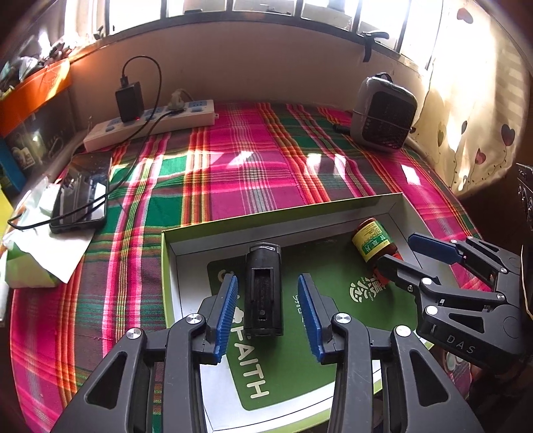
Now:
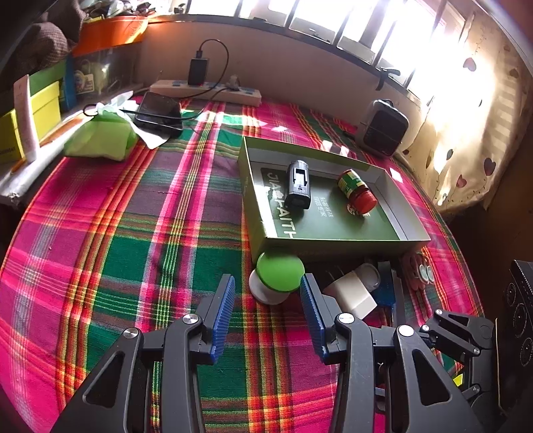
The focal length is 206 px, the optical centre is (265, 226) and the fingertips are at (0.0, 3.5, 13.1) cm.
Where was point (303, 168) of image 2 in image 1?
[268, 262]
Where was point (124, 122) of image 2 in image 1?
[30, 255]
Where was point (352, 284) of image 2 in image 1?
out of view
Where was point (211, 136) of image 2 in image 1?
[138, 216]
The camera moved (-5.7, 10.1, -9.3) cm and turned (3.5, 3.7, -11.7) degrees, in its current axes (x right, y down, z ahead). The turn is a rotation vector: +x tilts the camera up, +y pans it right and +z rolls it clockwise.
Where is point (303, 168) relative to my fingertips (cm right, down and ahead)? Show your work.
Match in image 1: (268, 262)
Lens distortion: small
Without the rotation = (268, 262) rotated by (-3.5, -3.7, 11.7) degrees = (246, 274)
Parallax in y = 274 - 168 = 106 px
Pixels from centre = 274 - 226 = 48 px
Depth = (focal length * move down - pixels from centre * move ahead) / parallax = (206 * 10.1 - 48 * (-9.3)) / 106 = (2080.6 - (-446.4)) / 106 = 2527 / 106 = 23.8 cm
Right of the camera ≈ 4.6 cm
Down from the camera ≈ -7.0 cm
From the fingertips = (right, down, depth) - fingertips = (4.6, -7.0, 23.8) - (0.0, 3.5, 13.1) = (4.6, -10.5, 10.7) cm
Between the fingers? no
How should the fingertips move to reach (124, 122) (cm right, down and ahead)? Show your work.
Match in image 1: (30, 255)
Lens distortion: too large to triangulate
Depth ≈ 16.2 cm
Right of the camera ≈ -15.3 cm
Down from the camera ≈ -11.3 cm
From the fingertips = (right, down, depth) - fingertips = (-15.3, -11.3, 16.2) - (0.0, 3.5, 13.1) = (-15.3, -14.8, 3.1) cm
Between the fingers? no
